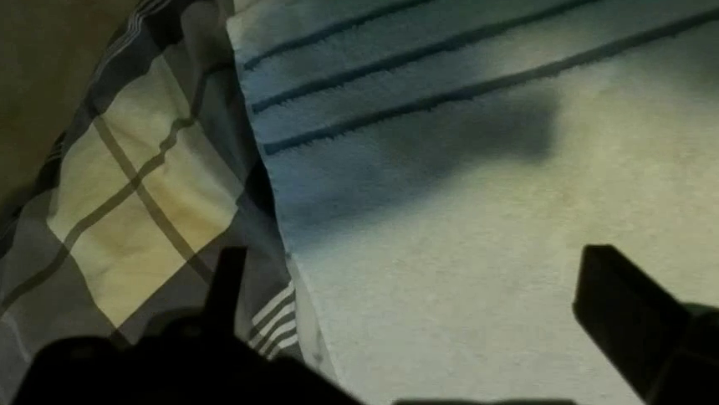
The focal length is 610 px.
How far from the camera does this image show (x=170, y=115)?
1.418 feet

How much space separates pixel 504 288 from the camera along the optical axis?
31.5 cm

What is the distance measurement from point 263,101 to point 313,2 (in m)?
0.06

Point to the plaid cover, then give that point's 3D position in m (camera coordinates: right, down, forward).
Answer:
(148,218), at (-0.151, 0.012, 0.427)

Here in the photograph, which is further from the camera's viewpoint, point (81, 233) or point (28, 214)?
point (28, 214)

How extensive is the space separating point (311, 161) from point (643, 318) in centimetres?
20.6

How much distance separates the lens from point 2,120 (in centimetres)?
110.4

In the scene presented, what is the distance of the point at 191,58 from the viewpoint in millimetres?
433

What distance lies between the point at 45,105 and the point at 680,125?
1.09 metres

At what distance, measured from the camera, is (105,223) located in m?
0.44

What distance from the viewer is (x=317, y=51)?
31.0 centimetres

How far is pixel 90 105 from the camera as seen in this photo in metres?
0.49

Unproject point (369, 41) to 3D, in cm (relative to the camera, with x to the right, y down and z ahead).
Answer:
(0.5, -7.9, 30.2)

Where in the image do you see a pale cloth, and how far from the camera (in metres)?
(515, 243), 0.307 metres

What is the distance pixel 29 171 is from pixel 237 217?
926 mm

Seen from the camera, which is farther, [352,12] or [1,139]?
[1,139]

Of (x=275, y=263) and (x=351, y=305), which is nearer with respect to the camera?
(x=351, y=305)

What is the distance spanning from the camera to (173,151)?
1.398 feet

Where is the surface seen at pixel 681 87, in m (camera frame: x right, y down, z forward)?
(0.140, -0.051, 0.283)
